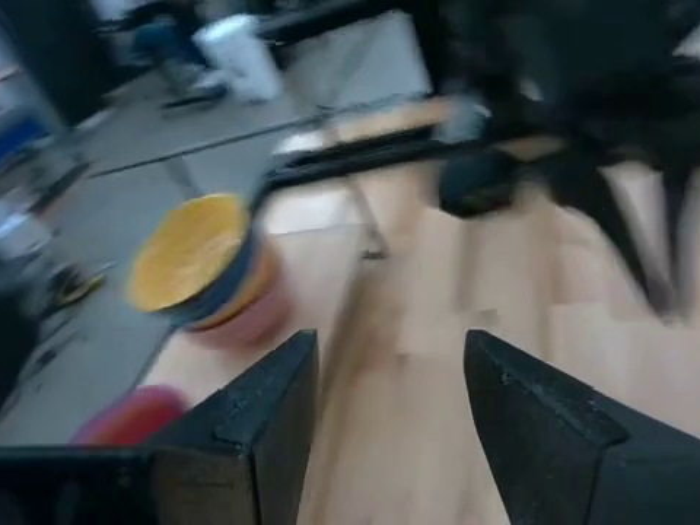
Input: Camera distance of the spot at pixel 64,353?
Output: About 85.2 in
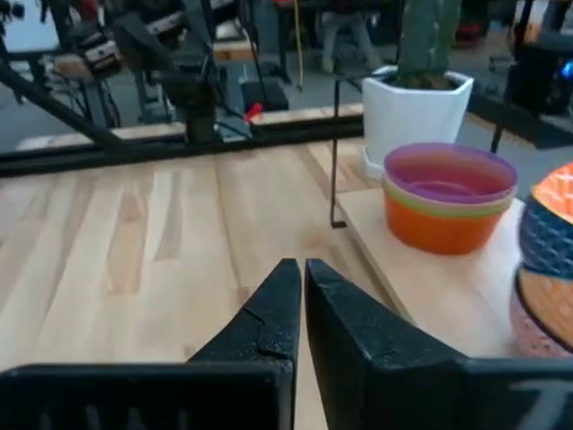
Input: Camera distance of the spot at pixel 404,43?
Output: About 19.7 in
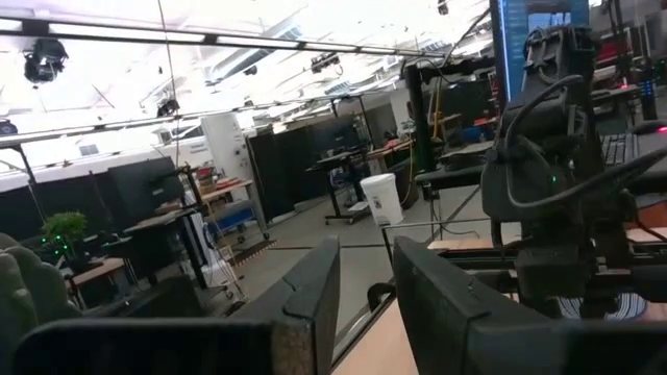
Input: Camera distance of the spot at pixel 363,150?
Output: About 183.3 in
